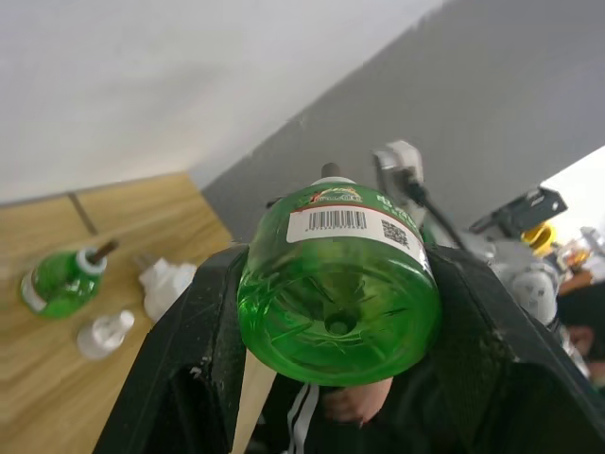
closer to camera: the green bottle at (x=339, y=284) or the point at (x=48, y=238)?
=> green bottle at (x=339, y=284)
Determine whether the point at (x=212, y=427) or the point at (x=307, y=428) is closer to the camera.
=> point at (x=212, y=427)
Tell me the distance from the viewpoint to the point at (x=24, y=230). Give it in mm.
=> 305
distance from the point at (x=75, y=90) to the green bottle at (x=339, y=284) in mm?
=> 255
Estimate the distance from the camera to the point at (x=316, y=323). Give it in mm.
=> 80
